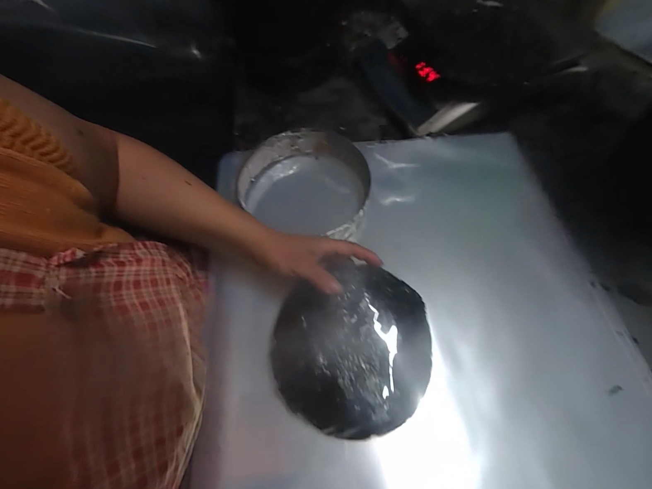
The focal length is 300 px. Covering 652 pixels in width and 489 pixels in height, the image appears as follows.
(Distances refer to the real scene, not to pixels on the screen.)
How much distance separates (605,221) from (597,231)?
0.050 ft

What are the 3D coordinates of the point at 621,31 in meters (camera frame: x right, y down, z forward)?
(0.663, -0.476, 0.677)

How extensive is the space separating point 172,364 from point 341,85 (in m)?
0.611

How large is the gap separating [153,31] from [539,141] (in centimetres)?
89.0

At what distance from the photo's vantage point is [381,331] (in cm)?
31.2

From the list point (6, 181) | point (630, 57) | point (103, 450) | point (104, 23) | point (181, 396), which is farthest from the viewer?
point (104, 23)

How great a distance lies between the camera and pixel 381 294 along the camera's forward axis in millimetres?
334

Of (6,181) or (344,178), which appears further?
(344,178)

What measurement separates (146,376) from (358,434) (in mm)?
189

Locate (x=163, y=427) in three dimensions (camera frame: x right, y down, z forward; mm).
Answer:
(-117, 131, 217)

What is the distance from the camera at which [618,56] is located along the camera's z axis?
24.54 inches

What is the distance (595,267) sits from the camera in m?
0.412

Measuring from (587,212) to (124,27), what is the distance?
1.015 meters

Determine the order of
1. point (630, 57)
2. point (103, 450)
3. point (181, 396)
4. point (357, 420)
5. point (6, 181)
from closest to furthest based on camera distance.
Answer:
1. point (6, 181)
2. point (103, 450)
3. point (181, 396)
4. point (357, 420)
5. point (630, 57)

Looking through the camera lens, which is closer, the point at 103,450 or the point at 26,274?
the point at 26,274

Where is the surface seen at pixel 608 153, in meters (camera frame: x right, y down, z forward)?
(0.430, -0.138, 0.461)

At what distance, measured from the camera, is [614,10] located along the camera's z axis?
679mm

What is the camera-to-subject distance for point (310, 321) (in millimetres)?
326

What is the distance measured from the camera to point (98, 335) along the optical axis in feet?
0.609

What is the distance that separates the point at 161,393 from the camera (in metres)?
0.219

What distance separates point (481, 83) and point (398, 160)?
168 mm

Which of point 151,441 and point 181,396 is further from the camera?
point 181,396

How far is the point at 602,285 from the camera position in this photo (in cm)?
40.5
